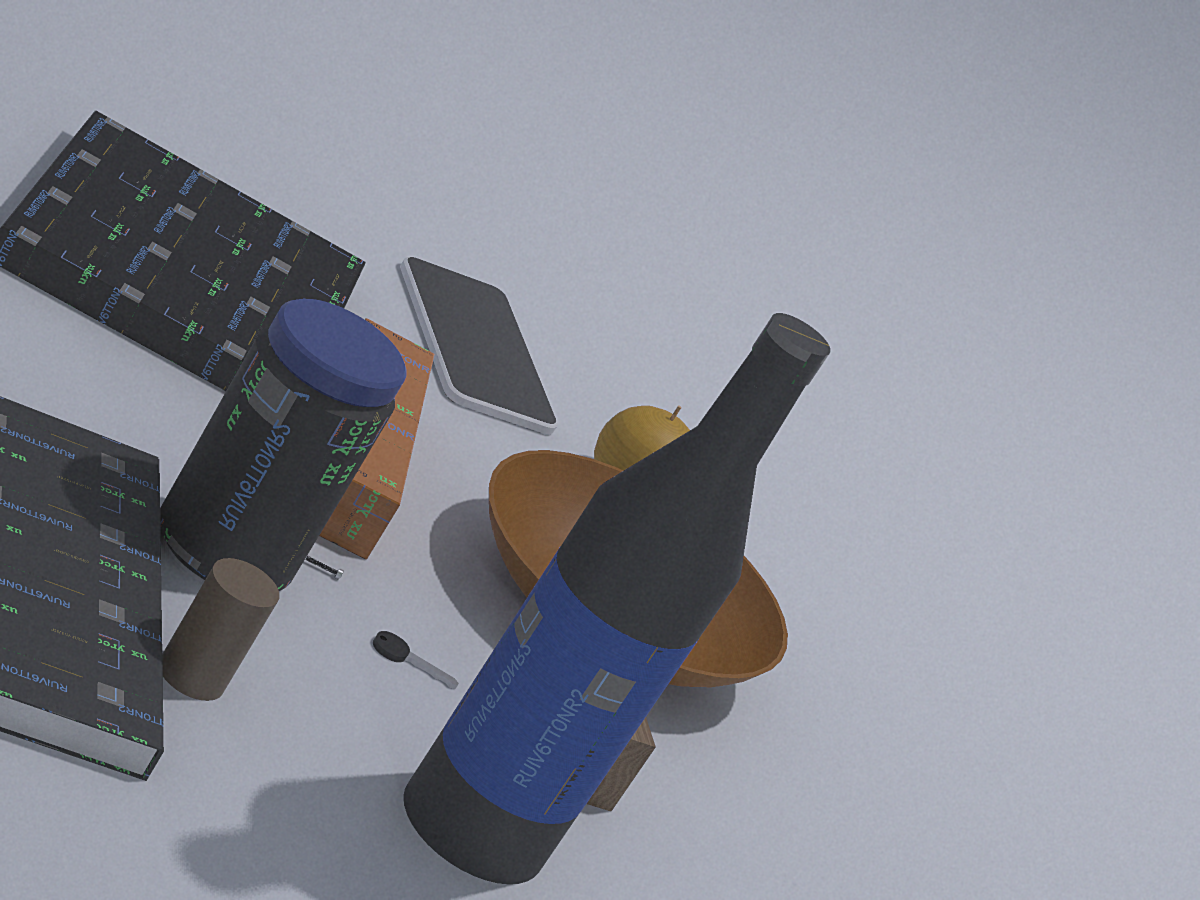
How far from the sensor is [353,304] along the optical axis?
5.844 ft

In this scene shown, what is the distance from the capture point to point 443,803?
1.351m

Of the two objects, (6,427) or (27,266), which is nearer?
(6,427)

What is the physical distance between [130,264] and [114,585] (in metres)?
0.310

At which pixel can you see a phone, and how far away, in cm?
[477,346], 180.4 cm

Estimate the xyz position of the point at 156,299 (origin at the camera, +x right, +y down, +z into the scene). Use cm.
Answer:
(-24.5, -8.3, 160.3)

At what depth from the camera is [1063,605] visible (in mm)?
1974

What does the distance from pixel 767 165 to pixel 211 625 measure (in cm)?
114.8

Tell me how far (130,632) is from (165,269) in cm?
35.5

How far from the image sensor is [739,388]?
1269 millimetres

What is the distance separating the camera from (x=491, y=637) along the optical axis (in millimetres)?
1542

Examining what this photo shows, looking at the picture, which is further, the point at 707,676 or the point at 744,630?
the point at 744,630

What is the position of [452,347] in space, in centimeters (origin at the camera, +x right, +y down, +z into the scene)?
(-9.1, -6.3, 178.5)

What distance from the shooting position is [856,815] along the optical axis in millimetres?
1591

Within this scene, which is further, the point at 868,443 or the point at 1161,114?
the point at 1161,114

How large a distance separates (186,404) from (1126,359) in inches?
44.14

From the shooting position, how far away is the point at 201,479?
4.675 ft

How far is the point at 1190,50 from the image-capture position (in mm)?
3567

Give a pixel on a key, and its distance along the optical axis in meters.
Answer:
(402,653), 1.476 meters
